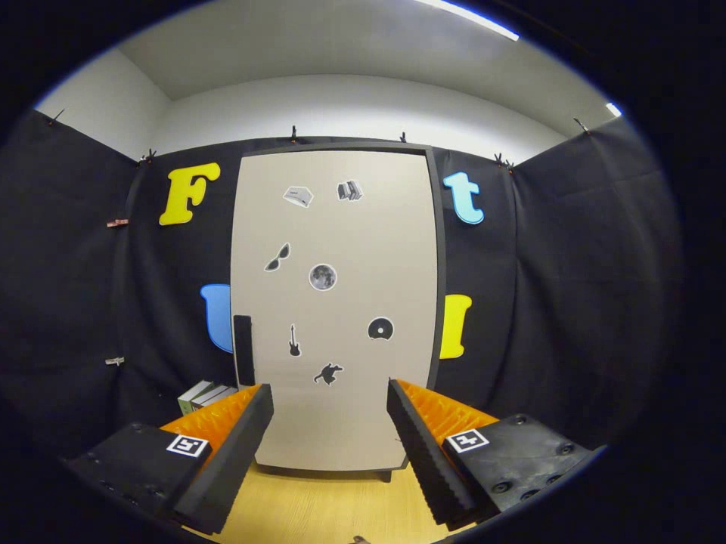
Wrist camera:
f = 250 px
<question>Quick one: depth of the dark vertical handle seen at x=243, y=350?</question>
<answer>401 mm.</answer>
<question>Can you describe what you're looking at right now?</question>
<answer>A pale panel with a dark frame and several stickers on it stands in front of black curtains with large colourful letters, above a light wooden floor, with my two gripper fingers in the foreground.</answer>
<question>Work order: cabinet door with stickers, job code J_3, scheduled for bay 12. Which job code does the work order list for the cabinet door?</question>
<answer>The job code listed for the cabinet door is J_3.</answer>
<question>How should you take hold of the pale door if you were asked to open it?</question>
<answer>Grip the dark handle and pull gently.</answer>
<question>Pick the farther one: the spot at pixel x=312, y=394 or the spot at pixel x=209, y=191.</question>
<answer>The spot at pixel x=209, y=191.</answer>
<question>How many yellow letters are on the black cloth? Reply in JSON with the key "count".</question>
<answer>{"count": 2}</answer>
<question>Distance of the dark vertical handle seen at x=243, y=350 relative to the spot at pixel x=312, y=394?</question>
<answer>163 mm.</answer>
